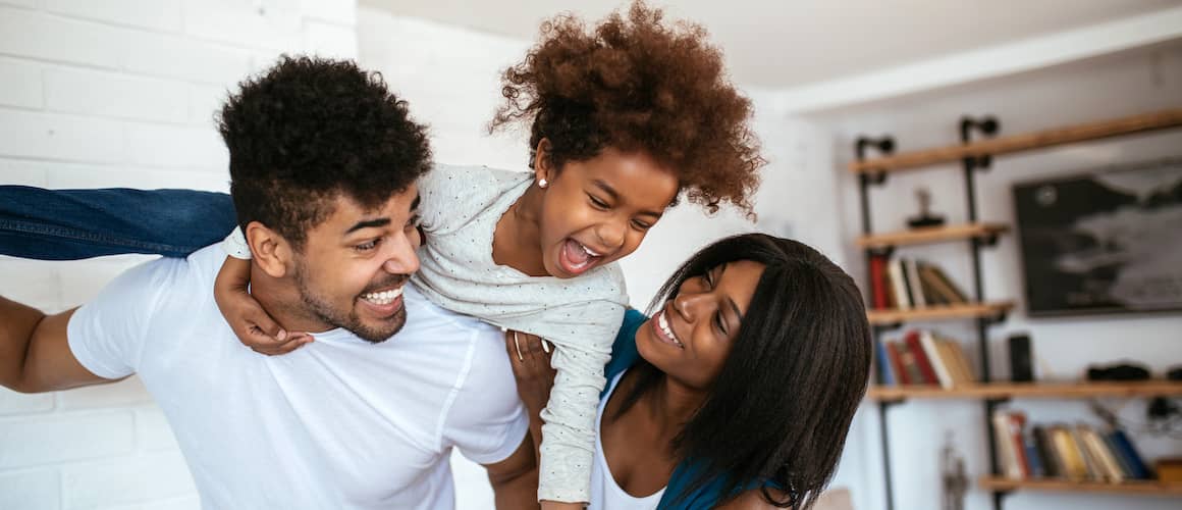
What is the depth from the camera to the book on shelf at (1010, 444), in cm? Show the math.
Edges: (1009, 410), (1013, 479)
Real size across the view ≈ 34.7 cm
Size in the image = √((1013 - 1009)² + (479 - 410)²) = 69 px
Focal length ≈ 860 px
Depth = focal length · real size / size in the image = 860 · 34.7 / 69 = 432.5 cm
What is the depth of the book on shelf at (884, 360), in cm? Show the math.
Edges: (881, 341), (888, 385)
Real size across the view ≈ 24.4 cm
Size in the image = √((888 - 881)² + (385 - 341)²) = 45 px
Depth = focal length · real size / size in the image = 860 · 24.4 / 45 = 466.3 cm
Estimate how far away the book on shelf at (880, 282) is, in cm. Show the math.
Edges: (876, 254), (880, 309)
Real size across the view ≈ 30.6 cm
Size in the image = √((880 - 876)² + (309 - 254)²) = 55 px
Depth = focal length · real size / size in the image = 860 · 30.6 / 55 = 478.5 cm
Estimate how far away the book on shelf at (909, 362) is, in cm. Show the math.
Edges: (899, 340), (914, 384)
Real size across the view ≈ 25.5 cm
Size in the image = √((914 - 899)² + (384 - 340)²) = 46 px
Depth = focal length · real size / size in the image = 860 · 25.5 / 46 = 476.7 cm
